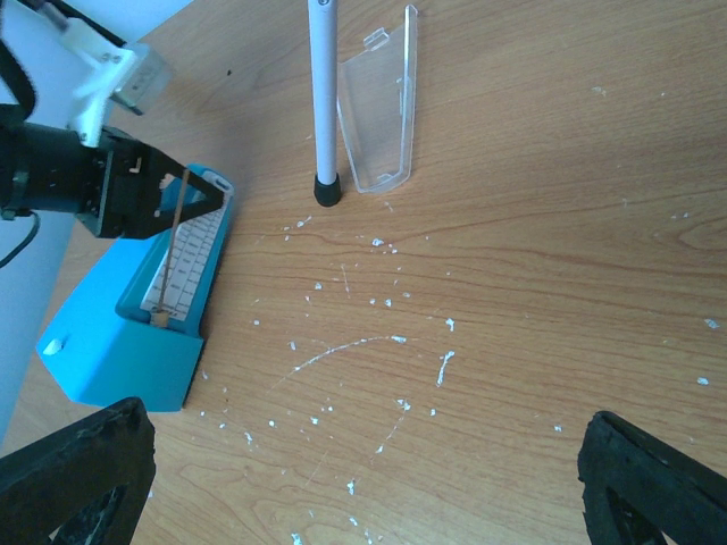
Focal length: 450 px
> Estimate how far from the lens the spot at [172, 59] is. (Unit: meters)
Roughly 0.628 m.
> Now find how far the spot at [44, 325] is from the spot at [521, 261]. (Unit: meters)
Roughly 0.720 m.
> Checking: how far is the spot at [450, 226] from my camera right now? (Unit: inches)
Roughly 10.4 in.
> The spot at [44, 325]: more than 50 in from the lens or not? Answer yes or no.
No.
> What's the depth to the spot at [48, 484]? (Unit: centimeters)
Roughly 6.6 cm.
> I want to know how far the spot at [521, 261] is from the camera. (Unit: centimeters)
Roughly 23.1 cm.
